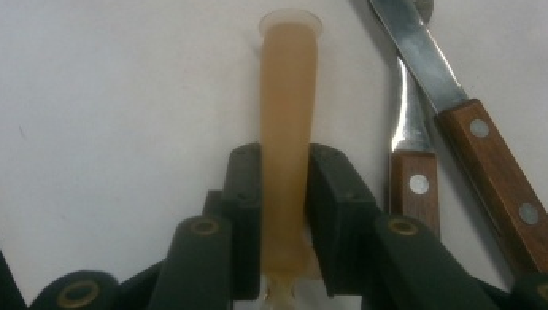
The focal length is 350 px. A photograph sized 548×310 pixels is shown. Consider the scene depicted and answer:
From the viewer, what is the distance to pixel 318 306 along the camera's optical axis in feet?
0.345

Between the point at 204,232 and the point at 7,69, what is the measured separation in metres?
0.109

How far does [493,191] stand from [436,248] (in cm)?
5.3

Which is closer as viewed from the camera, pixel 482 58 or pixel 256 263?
pixel 256 263

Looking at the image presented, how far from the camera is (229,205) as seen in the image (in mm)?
71

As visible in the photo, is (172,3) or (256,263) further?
(172,3)

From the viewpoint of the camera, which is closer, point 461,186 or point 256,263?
point 256,263

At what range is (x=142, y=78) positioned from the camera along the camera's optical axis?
0.119 metres

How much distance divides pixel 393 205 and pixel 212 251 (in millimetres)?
65

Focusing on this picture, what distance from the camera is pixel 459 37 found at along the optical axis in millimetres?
127

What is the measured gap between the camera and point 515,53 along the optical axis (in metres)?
0.126

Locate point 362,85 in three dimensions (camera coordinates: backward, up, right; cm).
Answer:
(-12.1, 2.4, 3.1)

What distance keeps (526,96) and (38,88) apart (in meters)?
0.170

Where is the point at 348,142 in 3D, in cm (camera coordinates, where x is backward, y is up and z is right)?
(-11.7, 0.4, 2.5)

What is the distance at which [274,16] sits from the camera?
12.5 centimetres

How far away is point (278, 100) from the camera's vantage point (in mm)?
89

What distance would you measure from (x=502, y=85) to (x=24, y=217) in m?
0.167

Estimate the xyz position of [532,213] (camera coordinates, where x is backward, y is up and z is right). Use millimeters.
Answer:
(-102, -17, 73)

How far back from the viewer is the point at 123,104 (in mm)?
117

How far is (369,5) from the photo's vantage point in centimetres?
12.6

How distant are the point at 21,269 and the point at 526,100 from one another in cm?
17.5
